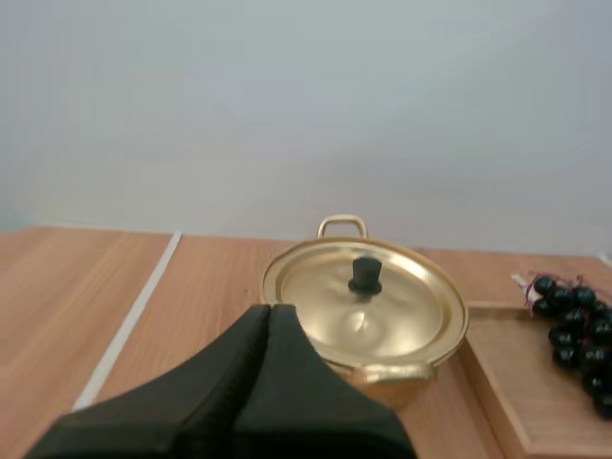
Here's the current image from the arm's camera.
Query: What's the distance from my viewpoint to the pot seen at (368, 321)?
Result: It's about 27.6 centimetres away.
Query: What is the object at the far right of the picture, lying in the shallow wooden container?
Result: It is a bunch of dark, round grapes, probably artificial.
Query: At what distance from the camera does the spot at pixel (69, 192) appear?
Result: That's 47.5 centimetres.
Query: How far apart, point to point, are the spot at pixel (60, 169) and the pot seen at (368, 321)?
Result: 42.6 centimetres
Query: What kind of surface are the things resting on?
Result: A wood-look tabletop
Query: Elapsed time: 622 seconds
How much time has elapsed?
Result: The elapsed time is 622 seconds.
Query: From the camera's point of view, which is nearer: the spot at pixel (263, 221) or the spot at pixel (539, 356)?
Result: The spot at pixel (539, 356) is nearer the lens.
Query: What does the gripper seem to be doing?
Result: It seems to be reaching toward the gold pot, perhaps to handle its lid.
